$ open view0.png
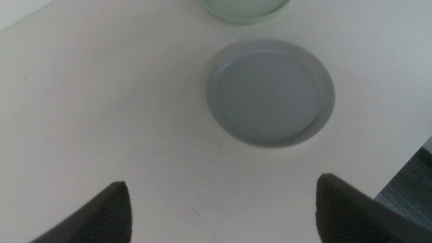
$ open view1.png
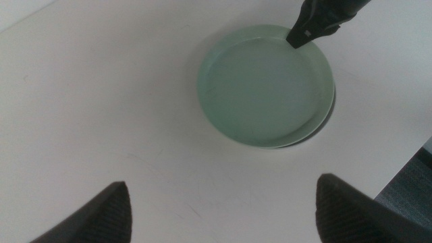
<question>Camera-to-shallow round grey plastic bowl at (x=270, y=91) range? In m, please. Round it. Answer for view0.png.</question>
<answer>0.45m</answer>
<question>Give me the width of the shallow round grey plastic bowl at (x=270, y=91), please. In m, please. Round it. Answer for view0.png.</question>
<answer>0.18m</answer>
